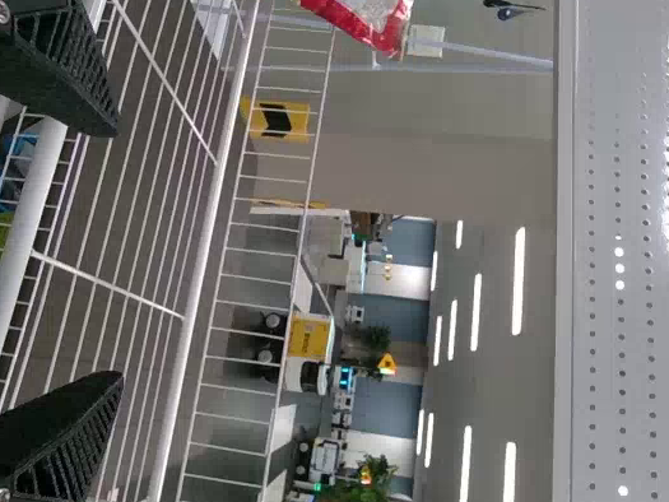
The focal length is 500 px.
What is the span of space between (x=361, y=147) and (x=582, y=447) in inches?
56.81

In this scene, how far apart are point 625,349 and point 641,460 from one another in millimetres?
93

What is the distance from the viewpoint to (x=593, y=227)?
0.49 metres

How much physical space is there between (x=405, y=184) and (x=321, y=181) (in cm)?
34.8

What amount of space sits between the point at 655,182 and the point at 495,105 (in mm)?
1231

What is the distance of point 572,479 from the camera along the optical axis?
1.411 ft

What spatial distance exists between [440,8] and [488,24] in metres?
0.18

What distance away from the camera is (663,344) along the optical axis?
1.498 feet

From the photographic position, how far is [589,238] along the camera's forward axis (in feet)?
1.59

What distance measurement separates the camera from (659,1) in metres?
0.55

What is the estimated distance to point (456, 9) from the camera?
176.5cm

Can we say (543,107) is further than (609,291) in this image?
Yes

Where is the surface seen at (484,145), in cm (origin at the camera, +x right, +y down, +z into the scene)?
(49.2, -34.6, 166.7)

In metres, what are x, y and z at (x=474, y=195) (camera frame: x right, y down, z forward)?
(0.565, -0.225, 2.055)

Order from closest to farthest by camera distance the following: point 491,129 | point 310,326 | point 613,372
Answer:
point 613,372
point 491,129
point 310,326

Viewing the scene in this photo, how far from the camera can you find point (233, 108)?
547mm

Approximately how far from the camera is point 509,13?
137.7 cm

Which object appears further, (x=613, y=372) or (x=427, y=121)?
(x=427, y=121)

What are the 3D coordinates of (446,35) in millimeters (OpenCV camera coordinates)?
(384, -745, 1735)

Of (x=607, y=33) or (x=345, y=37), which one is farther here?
(x=345, y=37)

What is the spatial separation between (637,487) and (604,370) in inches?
3.84

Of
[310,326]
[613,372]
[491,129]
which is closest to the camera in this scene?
[613,372]

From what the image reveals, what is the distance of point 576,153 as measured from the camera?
50.8 centimetres
